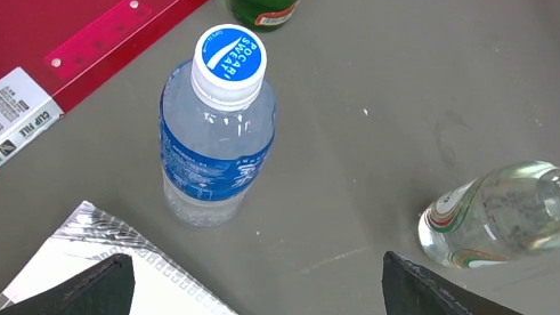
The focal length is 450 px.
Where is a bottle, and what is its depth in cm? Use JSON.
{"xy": [525, 210], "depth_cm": 27.4}
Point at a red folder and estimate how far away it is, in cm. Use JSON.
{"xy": [5, 25], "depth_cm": 37.8}
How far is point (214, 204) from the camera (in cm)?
29.1
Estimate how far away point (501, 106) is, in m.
0.44
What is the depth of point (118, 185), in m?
0.37
